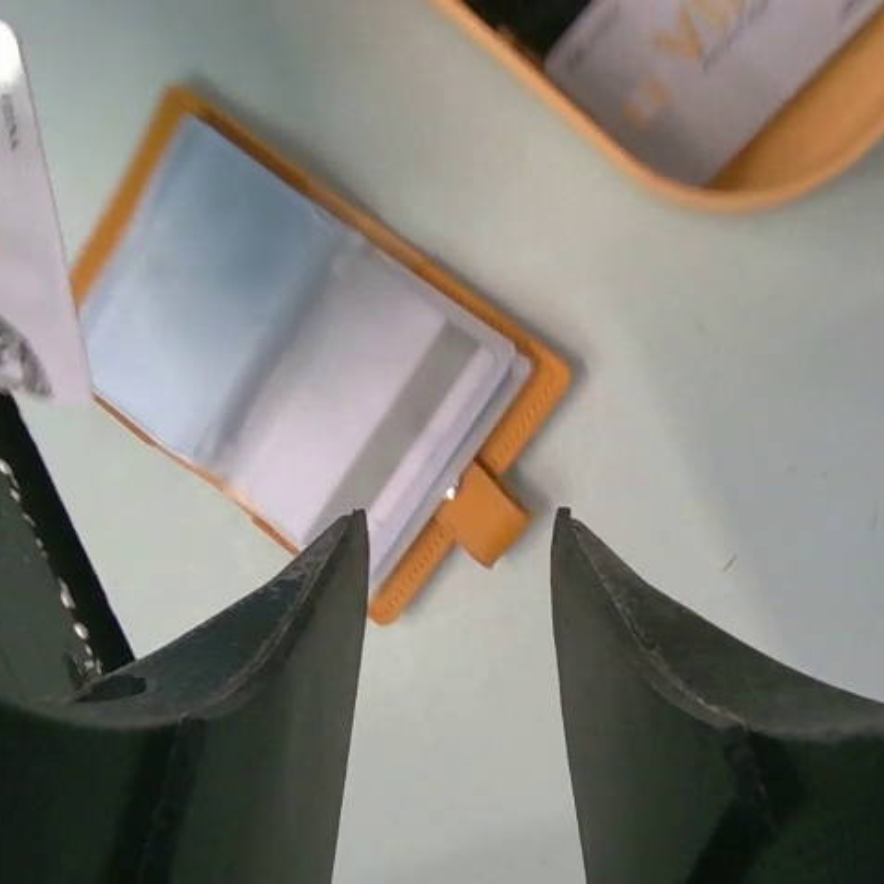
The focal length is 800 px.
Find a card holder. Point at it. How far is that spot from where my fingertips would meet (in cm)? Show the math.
Where the fingertips would meet: pixel (456, 532), depth: about 14.9 cm
Card holder: pixel (304, 360), depth: about 24.5 cm
Forward = object depth - fingertip depth = 24.5 - 14.9 = 9.6 cm
Right of the fingertips: about -4.8 cm
Down from the fingertips: about -4.2 cm
Straight-line distance = sqrt(forward^2 + right^2 + down^2) = sqrt(9.6^2 + (-4.8)^2 + (-4.2)^2) = 11.5 cm
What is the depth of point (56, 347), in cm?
18.5
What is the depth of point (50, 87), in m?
0.265
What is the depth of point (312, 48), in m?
0.241
